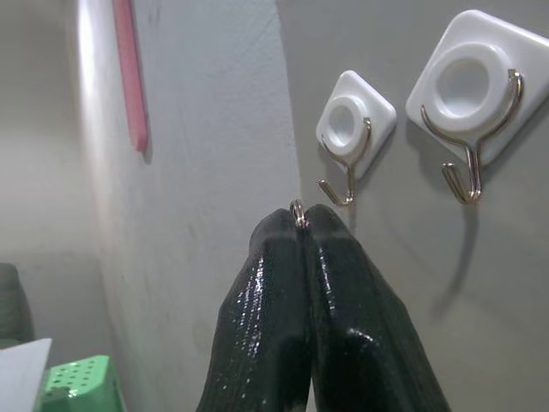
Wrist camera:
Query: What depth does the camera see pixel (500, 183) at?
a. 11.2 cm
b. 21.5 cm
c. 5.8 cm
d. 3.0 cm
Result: a
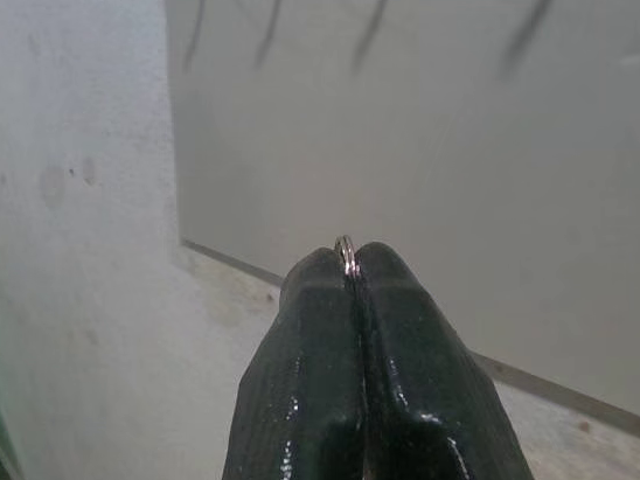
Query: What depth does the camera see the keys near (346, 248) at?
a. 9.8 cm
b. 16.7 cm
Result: a
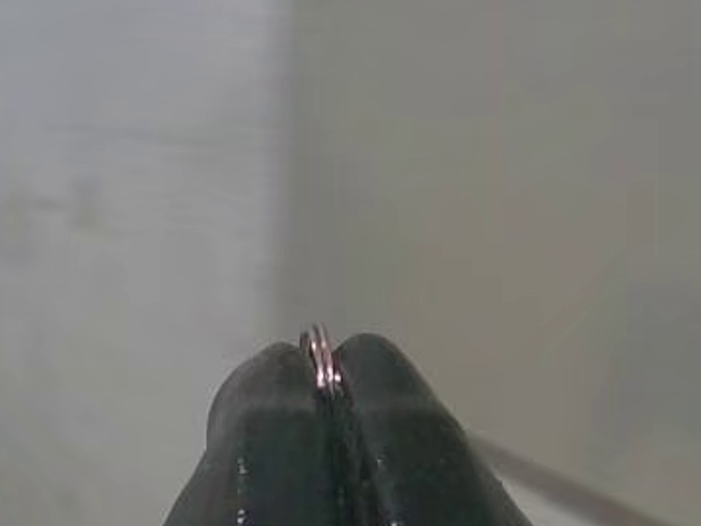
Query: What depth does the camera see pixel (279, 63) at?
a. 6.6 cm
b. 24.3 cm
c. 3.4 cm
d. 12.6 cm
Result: b
